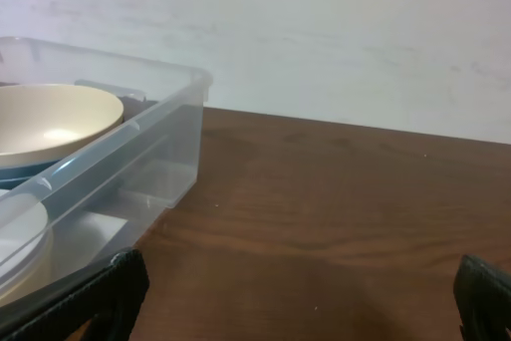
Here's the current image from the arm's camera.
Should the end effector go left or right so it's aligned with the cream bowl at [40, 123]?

Left.

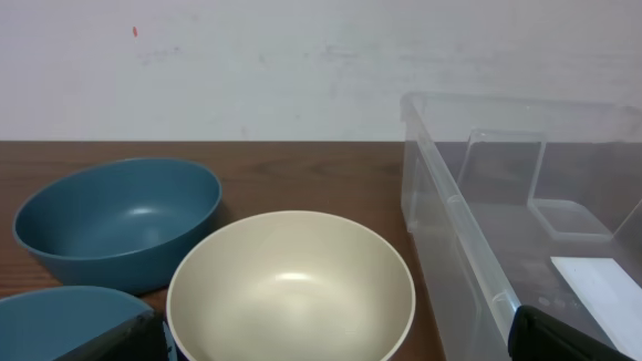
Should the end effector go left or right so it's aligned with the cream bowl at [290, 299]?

Left.

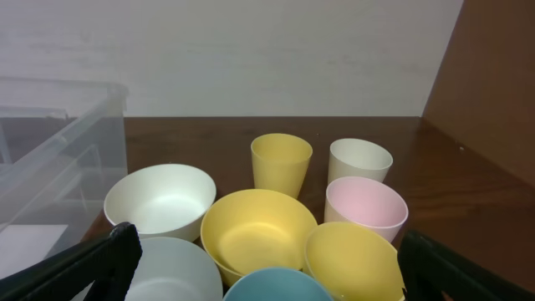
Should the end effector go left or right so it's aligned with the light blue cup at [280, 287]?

Right.

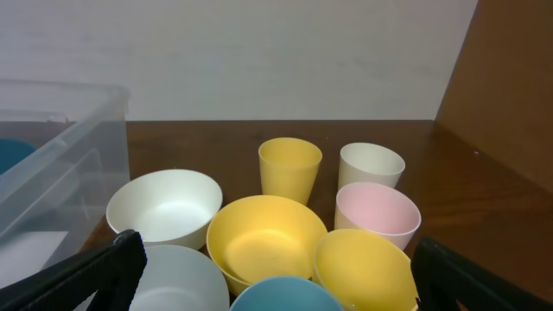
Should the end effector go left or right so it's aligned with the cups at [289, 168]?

Right.

